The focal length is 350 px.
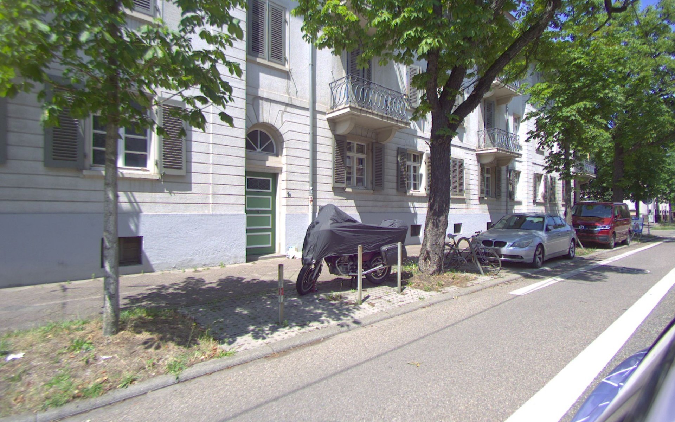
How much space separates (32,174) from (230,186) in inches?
150

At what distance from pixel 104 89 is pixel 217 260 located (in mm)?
5707

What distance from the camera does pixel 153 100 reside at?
3.85 m

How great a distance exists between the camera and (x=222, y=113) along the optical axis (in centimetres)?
392

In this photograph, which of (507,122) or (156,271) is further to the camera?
(507,122)

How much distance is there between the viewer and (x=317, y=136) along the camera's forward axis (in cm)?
1100

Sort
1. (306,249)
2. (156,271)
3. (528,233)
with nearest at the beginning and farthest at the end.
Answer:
1. (306,249)
2. (156,271)
3. (528,233)

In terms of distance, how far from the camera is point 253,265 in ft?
28.4

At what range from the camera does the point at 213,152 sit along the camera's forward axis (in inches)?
336

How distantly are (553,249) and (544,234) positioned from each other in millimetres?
557

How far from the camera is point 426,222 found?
771 centimetres

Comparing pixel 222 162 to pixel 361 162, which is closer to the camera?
pixel 222 162

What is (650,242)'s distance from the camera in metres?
17.2

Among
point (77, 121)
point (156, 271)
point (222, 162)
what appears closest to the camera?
point (156, 271)

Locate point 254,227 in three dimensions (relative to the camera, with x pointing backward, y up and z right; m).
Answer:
(-10.00, -0.57, -2.25)

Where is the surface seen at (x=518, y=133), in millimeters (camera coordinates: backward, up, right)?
(-18566, 3737, 9867)

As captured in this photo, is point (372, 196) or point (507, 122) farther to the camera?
point (507, 122)

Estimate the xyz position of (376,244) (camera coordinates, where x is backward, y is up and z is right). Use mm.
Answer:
(-6484, -679, 812)

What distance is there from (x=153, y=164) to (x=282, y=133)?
145 inches

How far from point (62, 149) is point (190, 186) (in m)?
2.46

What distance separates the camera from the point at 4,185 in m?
6.12

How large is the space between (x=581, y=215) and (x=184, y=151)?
638 inches

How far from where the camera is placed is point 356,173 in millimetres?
12508
